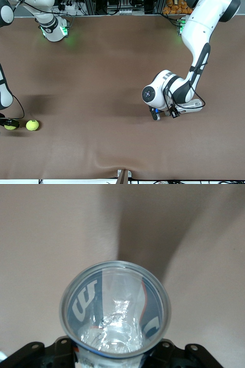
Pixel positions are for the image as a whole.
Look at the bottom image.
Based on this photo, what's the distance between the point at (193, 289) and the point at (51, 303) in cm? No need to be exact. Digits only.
27

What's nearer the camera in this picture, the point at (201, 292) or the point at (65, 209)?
point at (65, 209)

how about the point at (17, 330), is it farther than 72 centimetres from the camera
No

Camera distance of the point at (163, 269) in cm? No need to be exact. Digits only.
20

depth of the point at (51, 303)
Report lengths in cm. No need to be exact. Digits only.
30

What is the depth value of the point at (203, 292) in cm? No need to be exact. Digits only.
22

